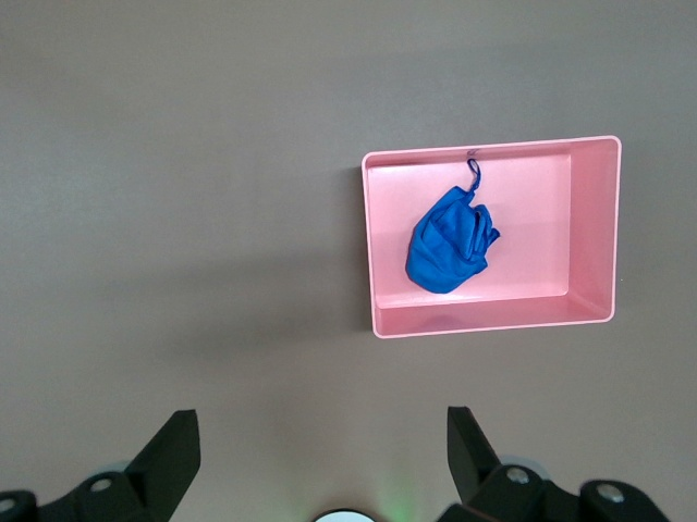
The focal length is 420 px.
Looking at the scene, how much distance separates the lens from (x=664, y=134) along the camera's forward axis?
0.602m

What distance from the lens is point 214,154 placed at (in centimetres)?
60.9

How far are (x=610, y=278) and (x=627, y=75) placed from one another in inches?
11.48

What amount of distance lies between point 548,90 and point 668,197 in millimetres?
242

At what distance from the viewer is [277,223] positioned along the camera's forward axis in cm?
62.8

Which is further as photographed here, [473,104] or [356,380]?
[356,380]

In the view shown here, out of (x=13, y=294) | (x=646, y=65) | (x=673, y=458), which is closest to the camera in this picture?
(x=646, y=65)

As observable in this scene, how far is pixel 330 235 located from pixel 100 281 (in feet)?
1.188

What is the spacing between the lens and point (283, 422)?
688 millimetres

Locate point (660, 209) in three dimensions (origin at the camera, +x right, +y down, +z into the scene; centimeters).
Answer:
(46.1, -8.0, 62.2)

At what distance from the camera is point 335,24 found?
0.576m

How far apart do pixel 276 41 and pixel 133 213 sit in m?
0.324

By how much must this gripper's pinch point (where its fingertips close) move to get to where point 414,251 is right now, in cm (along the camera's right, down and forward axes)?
(10.4, -7.6, 45.8)

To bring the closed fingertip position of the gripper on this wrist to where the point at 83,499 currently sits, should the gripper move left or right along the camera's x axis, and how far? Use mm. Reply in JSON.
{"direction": "left", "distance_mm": 53}

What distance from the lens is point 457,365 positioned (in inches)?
26.36

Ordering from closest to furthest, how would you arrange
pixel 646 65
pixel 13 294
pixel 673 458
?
pixel 646 65
pixel 13 294
pixel 673 458

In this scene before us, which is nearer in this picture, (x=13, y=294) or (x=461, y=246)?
(x=461, y=246)

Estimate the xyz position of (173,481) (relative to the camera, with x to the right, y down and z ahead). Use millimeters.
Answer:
(-55, 67, 129)

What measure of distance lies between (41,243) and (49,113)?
0.191 m

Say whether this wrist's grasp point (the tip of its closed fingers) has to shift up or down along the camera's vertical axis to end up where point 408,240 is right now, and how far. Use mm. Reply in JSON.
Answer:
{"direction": "up", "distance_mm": 92}

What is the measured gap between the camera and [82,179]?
616 mm

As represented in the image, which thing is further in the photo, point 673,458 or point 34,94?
point 673,458

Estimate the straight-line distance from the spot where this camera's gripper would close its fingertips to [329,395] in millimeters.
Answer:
539

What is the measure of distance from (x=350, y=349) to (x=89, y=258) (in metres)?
0.423

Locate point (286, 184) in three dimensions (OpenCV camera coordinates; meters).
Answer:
(-0.094, -0.115, 0.617)

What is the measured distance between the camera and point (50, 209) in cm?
62.4

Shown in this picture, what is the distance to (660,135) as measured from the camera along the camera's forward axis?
0.602 meters
